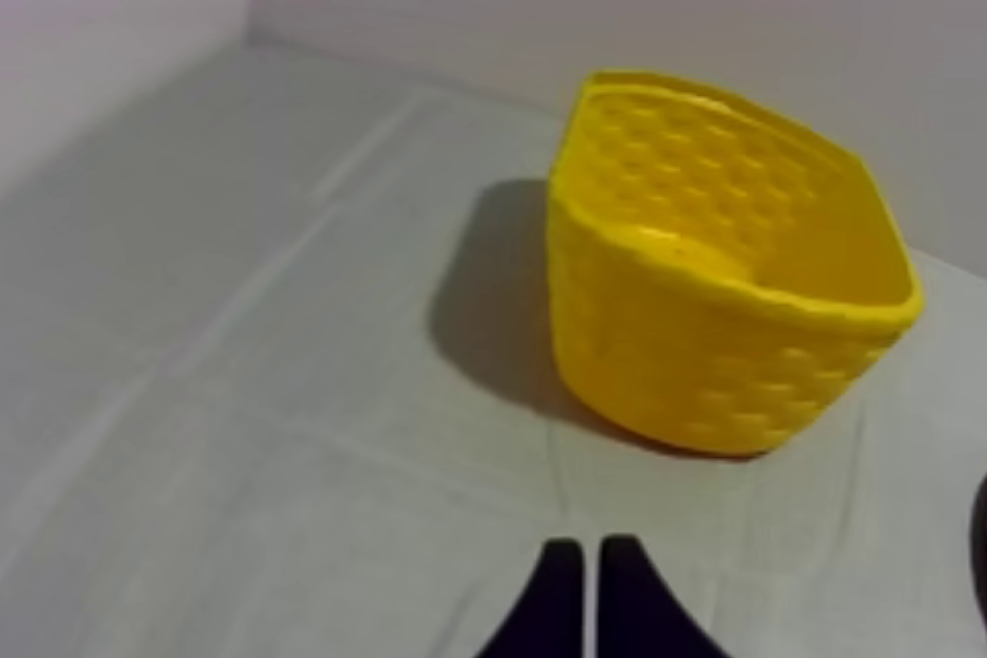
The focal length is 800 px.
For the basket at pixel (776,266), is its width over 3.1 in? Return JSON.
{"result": true}

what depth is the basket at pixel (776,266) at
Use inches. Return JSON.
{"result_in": 20.9}

